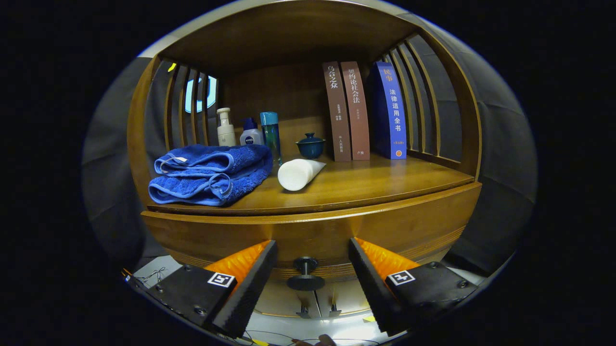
Tell me the distance from the viewpoint to the blue book at 391,111. Use a full sentence. (Use "NOT_FOUND" if it's out of view.) The blue book at 391,111 has a depth from the camera of 26.7 cm.
does point 382,172 sit closer to the lens than point 395,112 does
True or false? true
At what distance from the camera does point 380,278 appear? Use a full sentence. The depth at point 380,278 is 6.7 cm.
Can the camera see the white pump bottle right now? True or false? true
